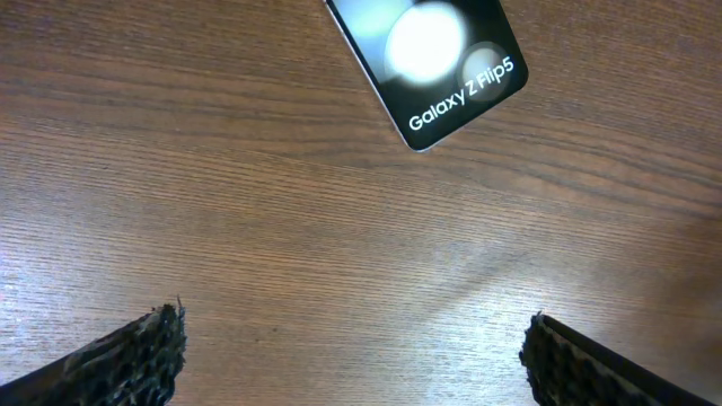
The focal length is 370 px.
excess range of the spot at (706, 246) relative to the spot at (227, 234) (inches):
1.8
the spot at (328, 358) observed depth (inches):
8.8
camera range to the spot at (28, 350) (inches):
7.7
